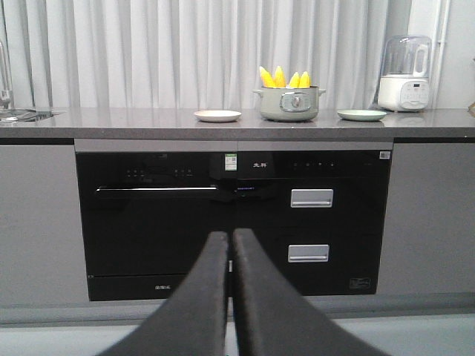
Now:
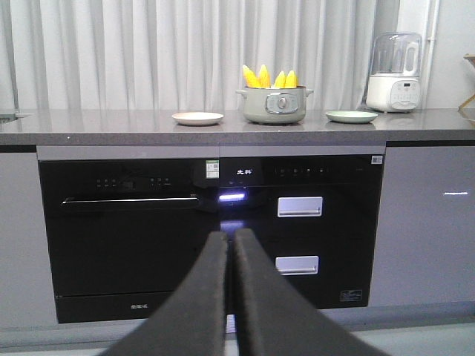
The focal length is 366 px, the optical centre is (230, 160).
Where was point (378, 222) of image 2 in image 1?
[385, 214]
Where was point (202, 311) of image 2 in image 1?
on the gripper
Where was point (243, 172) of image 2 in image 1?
[259, 165]
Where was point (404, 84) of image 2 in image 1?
[413, 85]
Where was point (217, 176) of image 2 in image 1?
[235, 168]
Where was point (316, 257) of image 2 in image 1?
[327, 246]
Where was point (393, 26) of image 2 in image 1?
[404, 29]
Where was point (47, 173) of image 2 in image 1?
[83, 163]
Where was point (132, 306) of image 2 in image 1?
[156, 287]
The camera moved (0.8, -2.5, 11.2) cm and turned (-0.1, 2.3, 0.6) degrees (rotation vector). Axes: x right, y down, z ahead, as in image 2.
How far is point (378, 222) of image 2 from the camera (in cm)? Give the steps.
In image 1: (385, 214)
Lens distortion: small
Corrected for the turn = (385, 214) rotated by (0.1, -2.3, -0.6) degrees = (368, 211)
Parallax in y = 211 - 222 = -11 px
Pixels from centre = 211 - 160 = 51 px
Depth = (focal length × move down - pixels from centre × move ahead) / parallax = (366 × (-2.5) - 51 × 11.2) / (-11) = (-915 - 571.2) / (-11) = -1486.2 / (-11) = 135.1 cm
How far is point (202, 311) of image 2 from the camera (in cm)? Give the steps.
In image 1: it moves with the camera, so can't triangulate
Depth ≈ 7.2 cm
